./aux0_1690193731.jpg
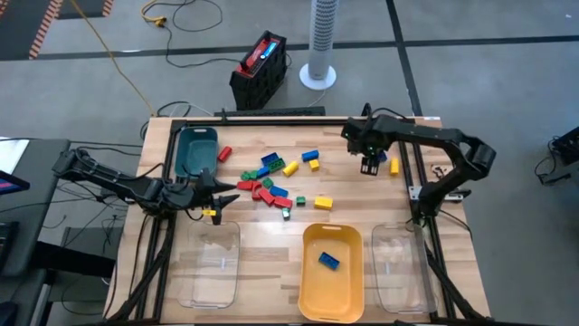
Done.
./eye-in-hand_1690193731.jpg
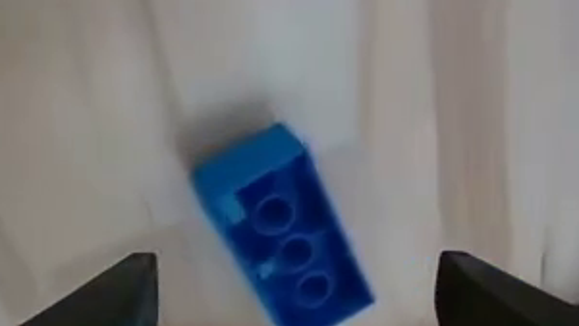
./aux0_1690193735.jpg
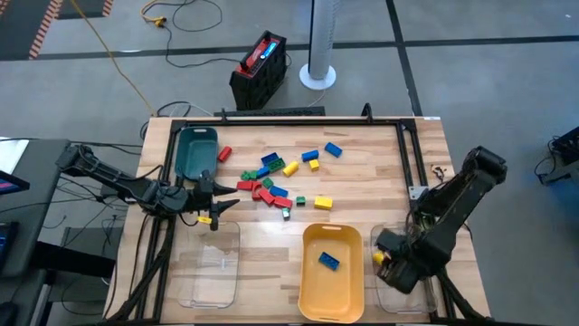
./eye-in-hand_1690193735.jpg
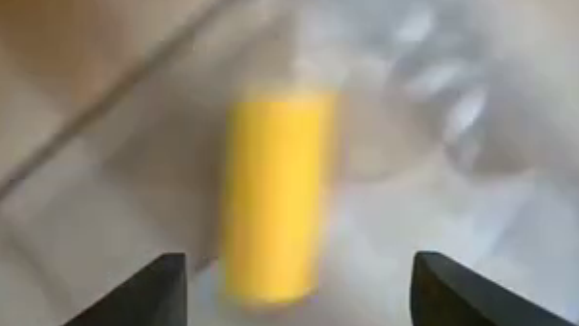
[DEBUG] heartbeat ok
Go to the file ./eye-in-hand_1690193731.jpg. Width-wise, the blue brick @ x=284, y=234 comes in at 3 centimeters.
